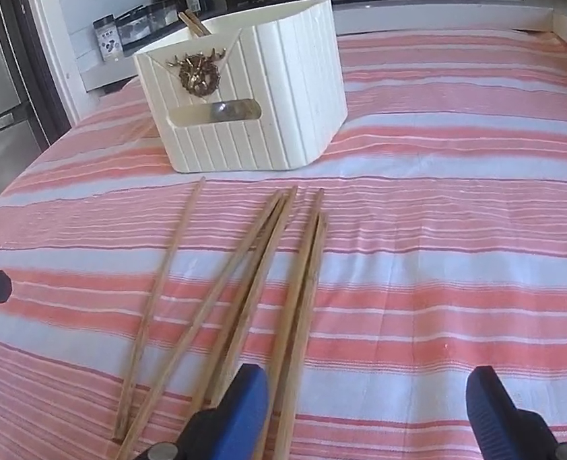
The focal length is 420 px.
So how far is the spot at pixel (184, 399) from the spot at pixel (182, 57)? Use centimetres. Tell me briefly.
=> Around 25 cm.
I'd like the distance from the camera to the spot at pixel (184, 399). Use centimetres. Tell me briefly.
=> It's about 19 cm away.
Need the closer of the spot at pixel (247, 234) and the spot at pixel (547, 47) to the camera. Tell me briefly.
=> The spot at pixel (247, 234) is nearer the lens.
Estimate depth: the spot at pixel (182, 57). Use centimetres. Tell me briefly.
=> Roughly 31 cm from the viewpoint.
I'd like to know the distance between the spot at pixel (547, 47) and the spot at pixel (535, 268). Use centimetres. Tell me briefly.
=> They're about 53 cm apart.
What's the range from the camera to the spot at pixel (485, 436)? Use centimetres. Tell me briefly.
=> It's roughly 8 cm from the lens.
What's the camera depth reading for the spot at pixel (535, 268)? Use centimetres. Tell me briefly.
=> Maybe 20 cm.
